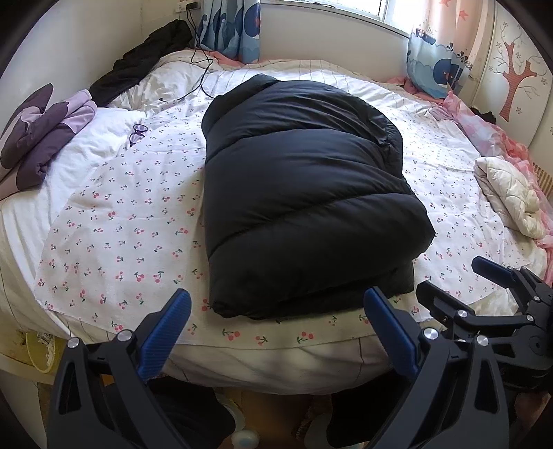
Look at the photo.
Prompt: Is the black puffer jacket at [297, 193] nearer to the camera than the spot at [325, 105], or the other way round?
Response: The black puffer jacket at [297, 193]

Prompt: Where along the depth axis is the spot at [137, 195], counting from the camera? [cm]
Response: 34.2 cm

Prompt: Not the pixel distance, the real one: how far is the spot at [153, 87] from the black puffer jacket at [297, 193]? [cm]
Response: 85.5 cm

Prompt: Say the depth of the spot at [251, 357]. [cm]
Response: 20.8 cm

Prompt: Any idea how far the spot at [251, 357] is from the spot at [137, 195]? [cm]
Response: 34.5 cm

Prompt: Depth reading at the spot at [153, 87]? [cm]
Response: 58.9 cm

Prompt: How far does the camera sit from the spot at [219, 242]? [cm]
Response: 16.6 cm

